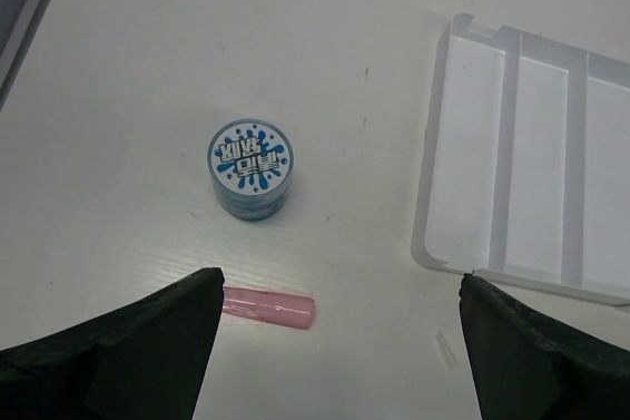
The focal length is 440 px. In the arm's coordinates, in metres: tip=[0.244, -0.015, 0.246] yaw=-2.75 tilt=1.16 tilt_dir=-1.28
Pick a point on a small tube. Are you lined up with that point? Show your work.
Small tube: at (275, 309)
Going straight down, the gripper lands at: (286, 321)
Gap right in the picture ≈ -0.011 m
Gap up in the picture ≈ 0.010 m
Picture right, in the arm's axes = (cos(yaw), sin(yaw)) = (cos(-2.75), sin(-2.75)) = (-0.924, -0.382)
Picture up, in the arm's axes = (-sin(yaw), cos(yaw)) = (0.382, -0.924)
Move = gap right × picture right + gap up × picture up = -0.011 × (-0.924, -0.382) + 0.010 × (0.382, -0.924) = (0.014, -0.005) m
Goal = tip + move = (0.244, -0.015) + (0.014, -0.005) = (0.258, -0.020) m
Length of the move = √(0.014² + (-0.005)²) = 0.015 m
Lined up (within 0.02 m)? 0.015 < 0.02, so yes
